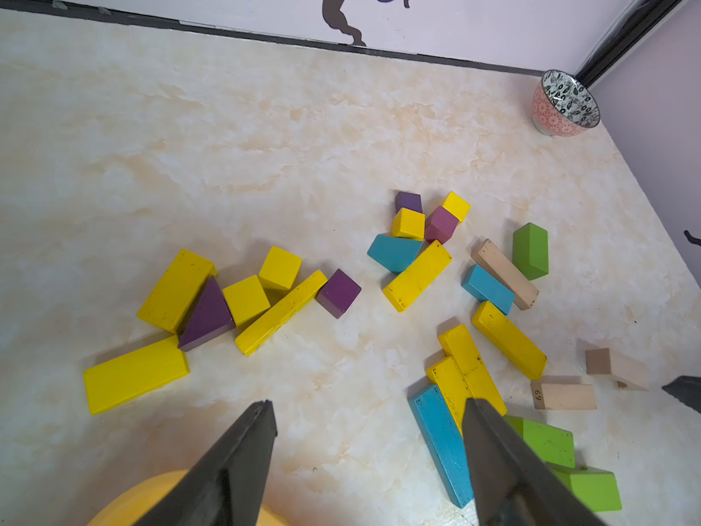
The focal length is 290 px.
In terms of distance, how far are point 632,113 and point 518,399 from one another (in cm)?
66.4

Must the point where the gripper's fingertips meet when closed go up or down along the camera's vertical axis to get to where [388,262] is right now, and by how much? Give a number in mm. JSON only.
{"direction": "up", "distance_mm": 48}

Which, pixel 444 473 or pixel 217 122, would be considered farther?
pixel 217 122

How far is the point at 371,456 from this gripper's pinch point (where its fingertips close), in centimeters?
20.2

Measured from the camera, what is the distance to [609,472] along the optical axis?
11.27 inches

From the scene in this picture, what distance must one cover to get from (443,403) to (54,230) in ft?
1.209

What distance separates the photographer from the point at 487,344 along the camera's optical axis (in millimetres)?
331

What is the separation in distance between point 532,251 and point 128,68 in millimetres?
505

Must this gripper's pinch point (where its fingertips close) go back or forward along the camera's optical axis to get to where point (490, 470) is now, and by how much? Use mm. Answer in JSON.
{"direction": "back", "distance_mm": 18}

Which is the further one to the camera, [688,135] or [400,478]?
[688,135]

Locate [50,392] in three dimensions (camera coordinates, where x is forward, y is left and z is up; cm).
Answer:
(22.6, 21.3, -8.5)

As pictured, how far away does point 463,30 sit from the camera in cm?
49.8

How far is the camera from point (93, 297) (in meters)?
0.251

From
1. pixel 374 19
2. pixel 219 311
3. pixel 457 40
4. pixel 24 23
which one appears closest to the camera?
pixel 219 311

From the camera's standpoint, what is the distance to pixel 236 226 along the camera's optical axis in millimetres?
301

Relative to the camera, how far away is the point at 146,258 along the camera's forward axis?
0.270m

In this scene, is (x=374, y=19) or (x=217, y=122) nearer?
(x=217, y=122)

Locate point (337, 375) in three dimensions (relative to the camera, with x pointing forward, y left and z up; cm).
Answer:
(27.9, 1.1, -9.7)

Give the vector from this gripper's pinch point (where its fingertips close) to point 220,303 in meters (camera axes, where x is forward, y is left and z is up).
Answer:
(0.150, 0.111, 0.017)

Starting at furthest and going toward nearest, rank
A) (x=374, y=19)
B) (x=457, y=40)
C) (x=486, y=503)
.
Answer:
(x=457, y=40) → (x=374, y=19) → (x=486, y=503)

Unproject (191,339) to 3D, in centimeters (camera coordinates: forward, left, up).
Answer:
(23.4, 12.1, -5.4)

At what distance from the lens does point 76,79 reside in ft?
1.005

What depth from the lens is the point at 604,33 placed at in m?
0.586

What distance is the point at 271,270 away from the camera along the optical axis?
26.5 cm

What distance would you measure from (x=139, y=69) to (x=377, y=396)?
410 mm

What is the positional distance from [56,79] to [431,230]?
1.343 ft

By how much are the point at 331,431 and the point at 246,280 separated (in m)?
0.142
